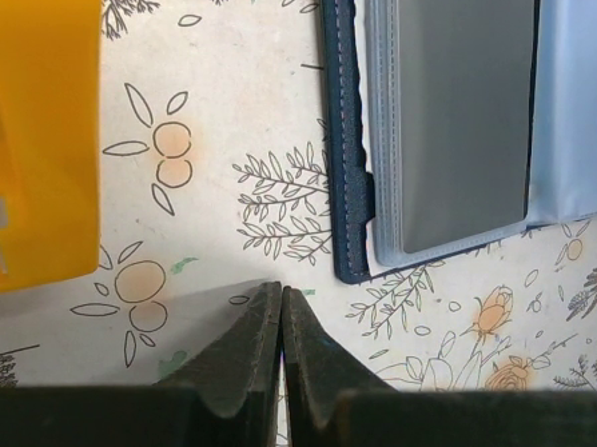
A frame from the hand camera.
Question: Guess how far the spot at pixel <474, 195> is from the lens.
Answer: Around 16.3 centimetres.

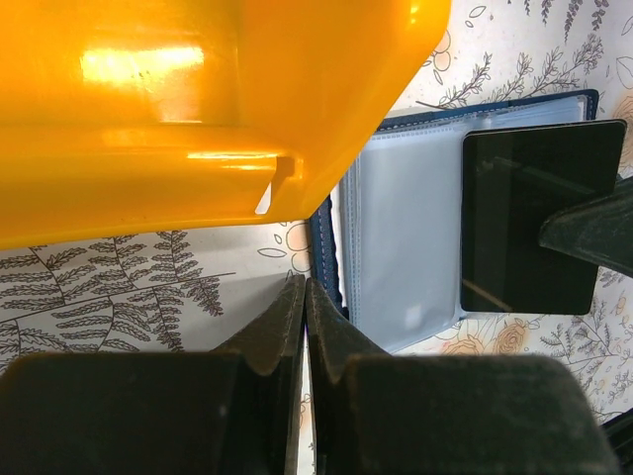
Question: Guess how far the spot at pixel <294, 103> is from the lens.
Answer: Around 8.8 centimetres.

